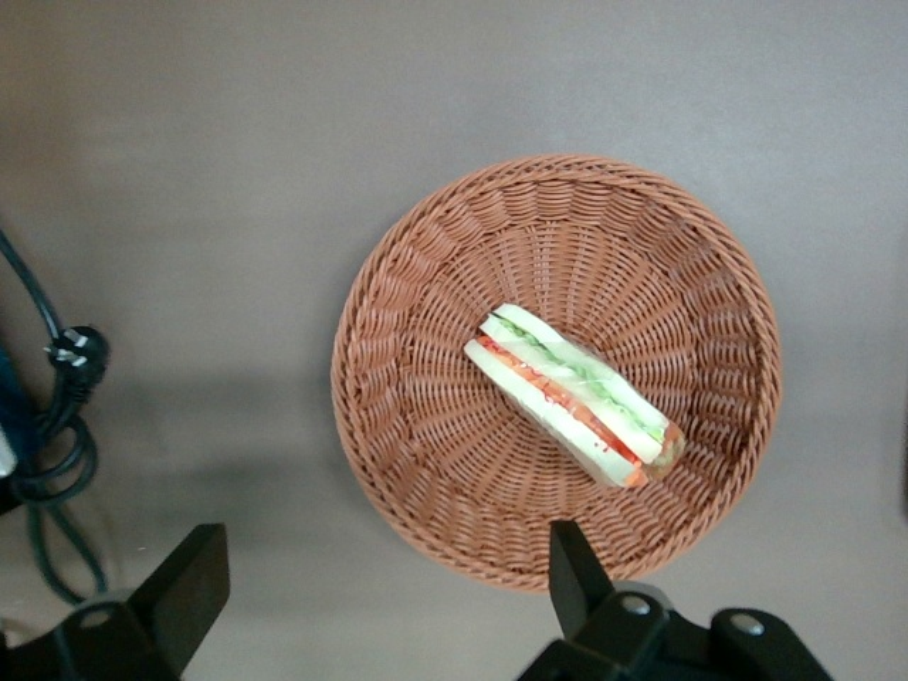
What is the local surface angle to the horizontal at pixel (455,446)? 5 degrees.
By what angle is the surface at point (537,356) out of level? 51 degrees.
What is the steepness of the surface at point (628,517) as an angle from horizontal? 58 degrees.
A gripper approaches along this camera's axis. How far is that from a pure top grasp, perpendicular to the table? 9 degrees.
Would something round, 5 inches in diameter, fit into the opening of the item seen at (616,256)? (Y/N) Y.
